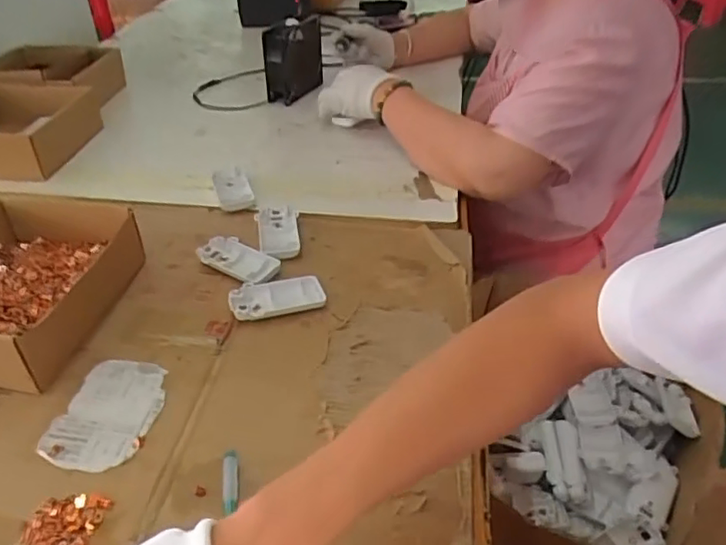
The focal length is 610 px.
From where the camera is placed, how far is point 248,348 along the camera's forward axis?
0.569 metres

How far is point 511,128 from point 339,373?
0.387m

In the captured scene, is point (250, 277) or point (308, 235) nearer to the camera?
point (250, 277)

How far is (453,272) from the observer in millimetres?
663

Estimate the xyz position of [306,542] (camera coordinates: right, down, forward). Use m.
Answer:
(-0.030, 0.143, 0.324)

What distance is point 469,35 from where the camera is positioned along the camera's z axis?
1.124 metres

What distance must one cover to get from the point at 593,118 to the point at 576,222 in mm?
156

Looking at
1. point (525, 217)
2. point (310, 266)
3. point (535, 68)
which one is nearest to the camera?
point (310, 266)

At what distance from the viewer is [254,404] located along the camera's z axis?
1.684 feet

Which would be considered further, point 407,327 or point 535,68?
point 535,68

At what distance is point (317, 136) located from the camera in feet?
2.964

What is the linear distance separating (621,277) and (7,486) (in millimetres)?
460

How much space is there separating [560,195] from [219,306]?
48.1 cm

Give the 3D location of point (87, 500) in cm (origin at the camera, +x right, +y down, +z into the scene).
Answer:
(-20.6, 17.0, 44.1)

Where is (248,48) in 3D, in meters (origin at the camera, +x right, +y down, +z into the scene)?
(-0.244, -0.476, 1.285)

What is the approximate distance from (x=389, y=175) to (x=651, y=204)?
396 mm

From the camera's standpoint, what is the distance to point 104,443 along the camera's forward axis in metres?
0.484

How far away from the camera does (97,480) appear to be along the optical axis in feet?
1.499

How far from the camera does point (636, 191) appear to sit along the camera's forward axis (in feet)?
2.922

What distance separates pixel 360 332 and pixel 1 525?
13.23 inches

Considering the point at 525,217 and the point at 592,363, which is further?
the point at 525,217

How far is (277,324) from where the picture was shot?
593 mm

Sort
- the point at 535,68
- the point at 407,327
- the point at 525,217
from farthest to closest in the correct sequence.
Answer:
the point at 525,217 > the point at 535,68 > the point at 407,327
